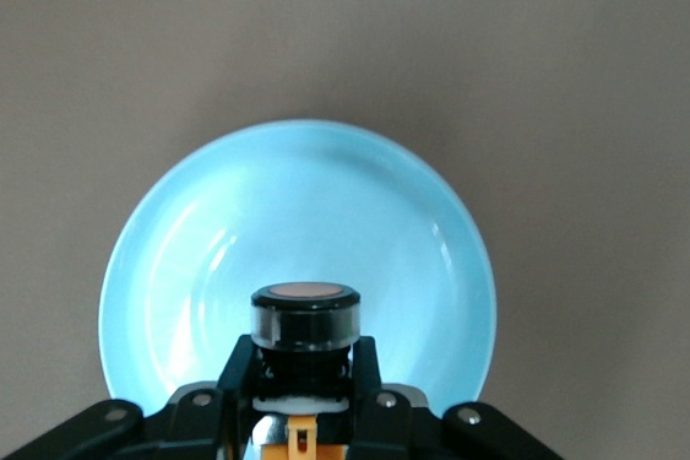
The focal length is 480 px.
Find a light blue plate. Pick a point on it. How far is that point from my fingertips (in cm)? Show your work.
Where the fingertips would meet: pixel (305, 378), depth ≈ 16.4 cm
Light blue plate: pixel (294, 200), depth ≈ 23.2 cm
Ahead = object depth − fingertip depth = 23.2 − 16.4 = 6.8 cm
Right of the fingertips ≈ -0.9 cm
Down from the fingertips ≈ -6.2 cm
Total distance = √(ahead² + right² + down²) = √(6.8² + (-0.9)² + (-6.2)²) = 9.2 cm
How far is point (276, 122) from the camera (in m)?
0.241
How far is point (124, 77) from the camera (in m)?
0.232
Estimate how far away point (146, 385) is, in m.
0.219
